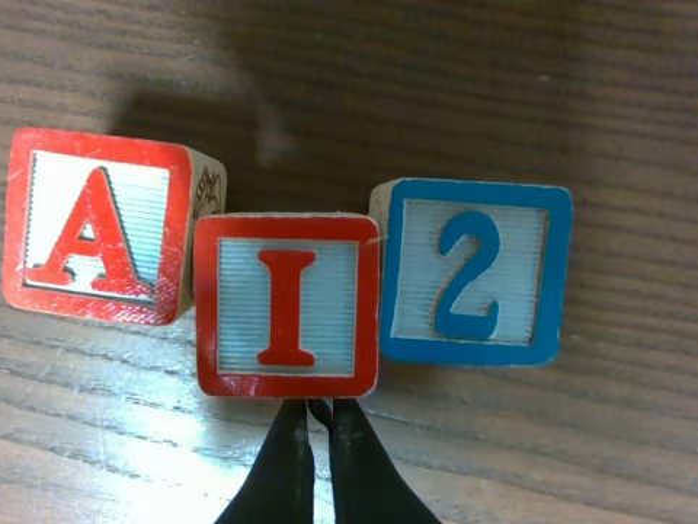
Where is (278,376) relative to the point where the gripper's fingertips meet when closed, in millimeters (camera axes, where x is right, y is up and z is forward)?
(-3, 15, -16)

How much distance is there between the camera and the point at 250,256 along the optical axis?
0.248 ft

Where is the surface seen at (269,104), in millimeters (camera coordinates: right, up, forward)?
(-17, 34, 102)

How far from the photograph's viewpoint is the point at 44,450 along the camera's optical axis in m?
0.107

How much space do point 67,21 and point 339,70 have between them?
6.0 cm

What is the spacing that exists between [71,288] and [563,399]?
0.108 metres

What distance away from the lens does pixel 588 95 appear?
107 mm

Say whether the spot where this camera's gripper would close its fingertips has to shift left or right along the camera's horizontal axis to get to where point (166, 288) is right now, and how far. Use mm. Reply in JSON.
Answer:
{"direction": "left", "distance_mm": 21}

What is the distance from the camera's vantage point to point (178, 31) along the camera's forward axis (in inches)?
3.88

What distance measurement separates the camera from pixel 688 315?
0.376 ft

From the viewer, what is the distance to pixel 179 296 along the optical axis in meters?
0.075

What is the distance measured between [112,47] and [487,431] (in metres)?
0.122

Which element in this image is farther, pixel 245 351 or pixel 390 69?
pixel 390 69

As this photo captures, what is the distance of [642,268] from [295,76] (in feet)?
0.292

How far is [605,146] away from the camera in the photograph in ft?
0.356

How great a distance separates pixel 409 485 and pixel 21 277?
0.311ft

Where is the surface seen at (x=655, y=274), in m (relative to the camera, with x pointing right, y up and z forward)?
(0.069, -0.003, 0.113)

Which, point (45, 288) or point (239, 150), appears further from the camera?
point (239, 150)

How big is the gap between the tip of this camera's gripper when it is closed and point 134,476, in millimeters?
49

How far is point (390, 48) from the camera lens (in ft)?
0.336

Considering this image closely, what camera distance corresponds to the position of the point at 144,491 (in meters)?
0.110

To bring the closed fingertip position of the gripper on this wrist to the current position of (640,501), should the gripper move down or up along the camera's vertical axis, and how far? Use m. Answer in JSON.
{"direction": "down", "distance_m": 0.023}

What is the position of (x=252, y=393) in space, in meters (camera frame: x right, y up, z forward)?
(-0.016, -0.022, 0.078)

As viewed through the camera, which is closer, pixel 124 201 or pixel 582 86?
pixel 124 201

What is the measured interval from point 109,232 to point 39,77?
2.05 inches
